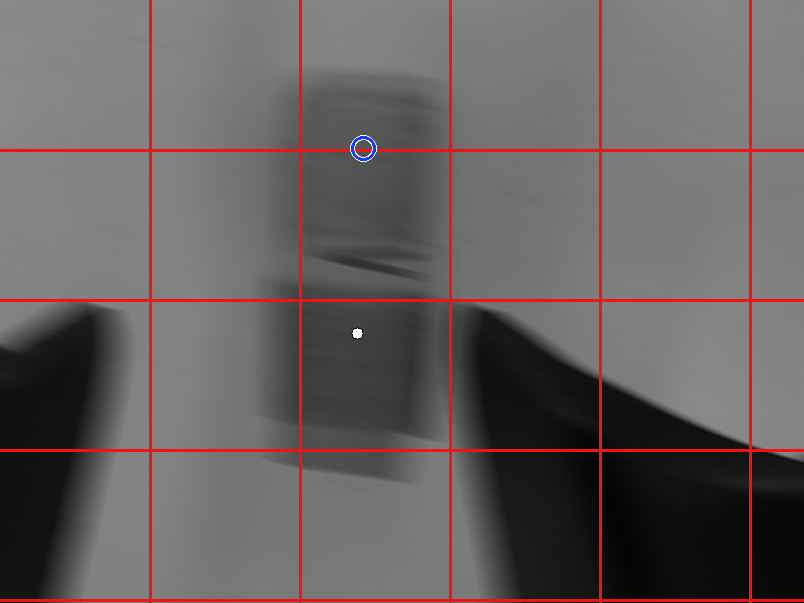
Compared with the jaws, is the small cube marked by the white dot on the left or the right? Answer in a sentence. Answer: Compared with the jaws, the small cube marked by the white dot is off to the right.
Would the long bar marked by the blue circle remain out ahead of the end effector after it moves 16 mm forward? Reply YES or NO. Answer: YES
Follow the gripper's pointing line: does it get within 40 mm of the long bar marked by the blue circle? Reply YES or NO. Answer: YES
